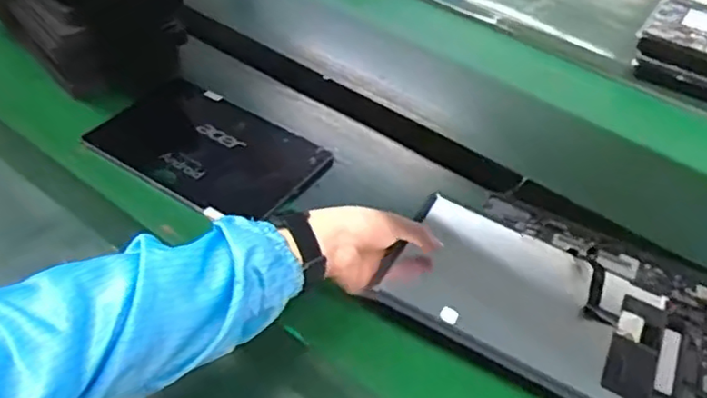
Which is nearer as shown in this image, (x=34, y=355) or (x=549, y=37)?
(x=34, y=355)

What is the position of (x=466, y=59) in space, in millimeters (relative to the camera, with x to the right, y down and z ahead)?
(183, -225, 1010)

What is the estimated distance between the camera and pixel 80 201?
66.7cm

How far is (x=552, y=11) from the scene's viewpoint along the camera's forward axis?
3.682ft

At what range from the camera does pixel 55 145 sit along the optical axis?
0.739 metres

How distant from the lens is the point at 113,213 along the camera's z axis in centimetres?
66.8

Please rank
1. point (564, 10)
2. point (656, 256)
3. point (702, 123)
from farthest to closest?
point (564, 10) > point (702, 123) > point (656, 256)

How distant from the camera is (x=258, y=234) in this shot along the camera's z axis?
48.7 cm

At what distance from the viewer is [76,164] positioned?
717mm

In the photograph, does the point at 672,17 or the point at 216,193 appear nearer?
the point at 216,193

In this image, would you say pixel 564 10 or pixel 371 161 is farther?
pixel 564 10

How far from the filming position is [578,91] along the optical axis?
93.3 centimetres

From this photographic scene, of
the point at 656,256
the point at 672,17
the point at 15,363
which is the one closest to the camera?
the point at 15,363

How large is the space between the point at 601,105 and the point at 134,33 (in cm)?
65.7

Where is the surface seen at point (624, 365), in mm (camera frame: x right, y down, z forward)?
(233, 143, 536)

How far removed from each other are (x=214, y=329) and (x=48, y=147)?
1.380 feet

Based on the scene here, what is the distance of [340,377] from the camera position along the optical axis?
21.23 inches

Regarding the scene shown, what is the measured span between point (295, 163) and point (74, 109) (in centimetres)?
29.9

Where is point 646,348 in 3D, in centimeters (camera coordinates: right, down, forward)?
(26.0, 13.2, 55.4)

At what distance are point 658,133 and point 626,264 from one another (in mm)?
334

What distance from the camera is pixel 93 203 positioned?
667mm

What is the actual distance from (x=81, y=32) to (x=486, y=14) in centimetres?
63.3

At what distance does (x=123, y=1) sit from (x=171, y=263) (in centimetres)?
47.8
